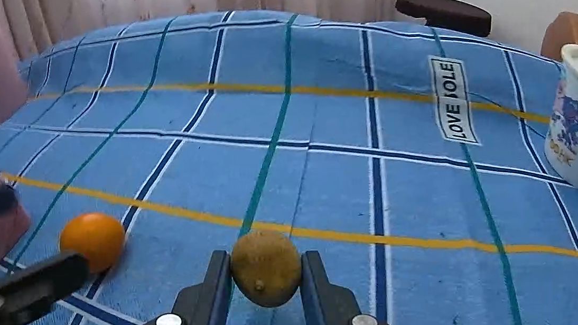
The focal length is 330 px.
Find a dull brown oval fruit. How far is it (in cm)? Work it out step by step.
Position in the image: (263, 260)
Edge pixels: (265, 231), (265, 306)
Apparent span = 306 − 231 = 75 px
Physical span ≈ 2.7 cm
Distance from the camera = focal length × physical span / apparent span = 330 × 2.7 / 75 = 11.9 cm
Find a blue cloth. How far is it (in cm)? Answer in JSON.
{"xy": [157, 119], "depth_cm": 28.9}
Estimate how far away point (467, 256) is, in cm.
14.8
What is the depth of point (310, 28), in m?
0.294
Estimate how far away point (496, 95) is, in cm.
23.8
